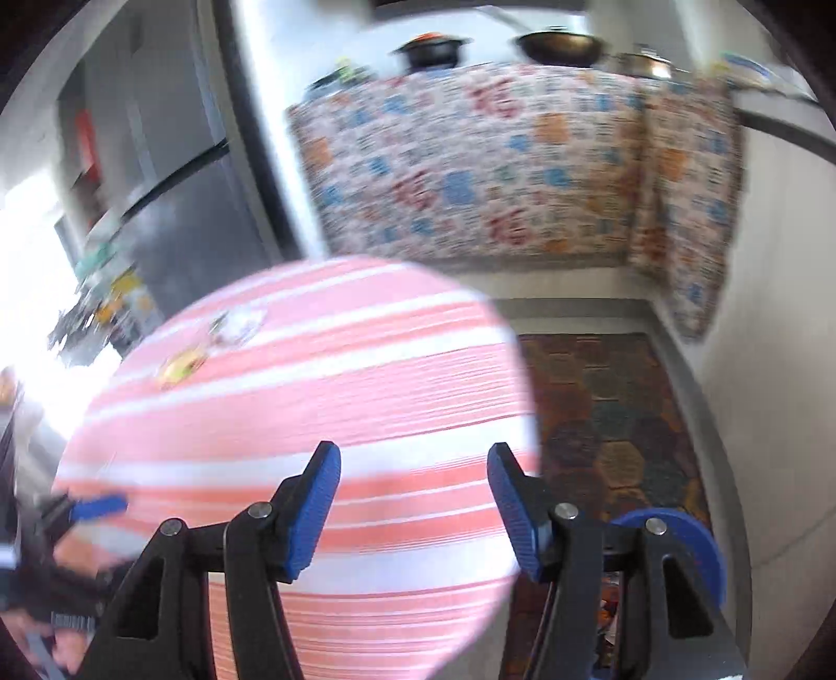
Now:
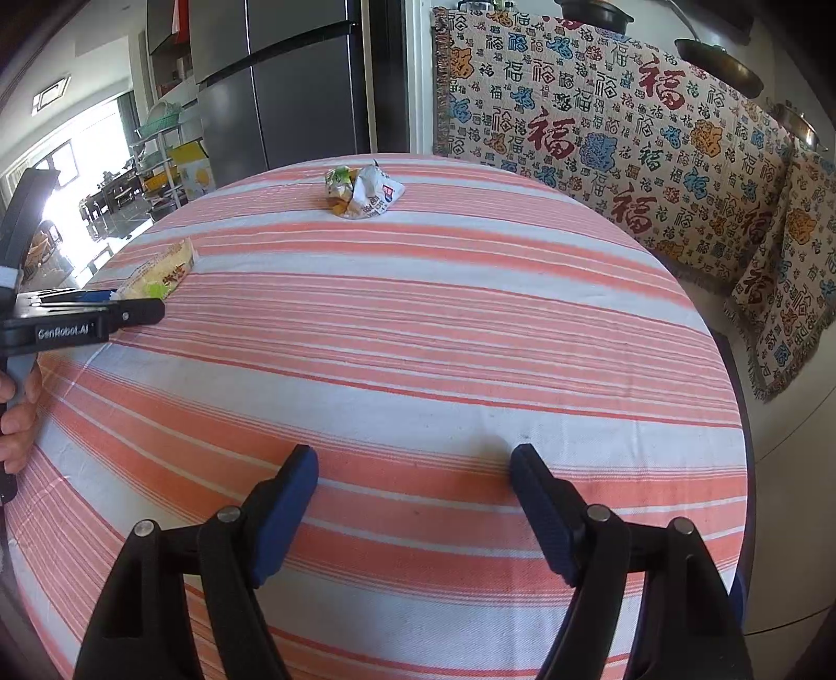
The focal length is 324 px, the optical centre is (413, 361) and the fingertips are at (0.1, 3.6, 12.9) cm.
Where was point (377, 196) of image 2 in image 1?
[245, 328]
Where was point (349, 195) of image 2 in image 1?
[221, 337]
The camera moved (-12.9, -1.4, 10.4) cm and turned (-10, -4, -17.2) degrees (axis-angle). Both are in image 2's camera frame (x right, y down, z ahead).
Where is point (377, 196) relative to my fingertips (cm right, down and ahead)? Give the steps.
Match in image 1: (245, 328)
Lens distortion: too large to triangulate
Depth by eye ≈ 22.8 cm
Right of the camera ≈ -2.8 cm
Down from the camera ≈ -12.8 cm
From the fingertips = (right, down, depth) − fingertips = (-2.8, -12.8, 22.8) − (0.1, 3.6, 12.9) = (-2.9, -16.4, 9.9) cm
Between the fingers? no
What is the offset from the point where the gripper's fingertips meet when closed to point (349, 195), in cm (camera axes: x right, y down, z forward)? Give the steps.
Match in image 1: (221, 337)
Lens distortion: too large to triangulate
Depth by eye ≈ 22.3 cm
Right of the camera ≈ -4.9 cm
Down from the camera ≈ -12.7 cm
From the fingertips = (right, down, depth) − fingertips = (-4.9, -12.7, 22.3) − (0.1, 3.6, 12.9) = (-5.0, -16.3, 9.4) cm
Between the fingers? no
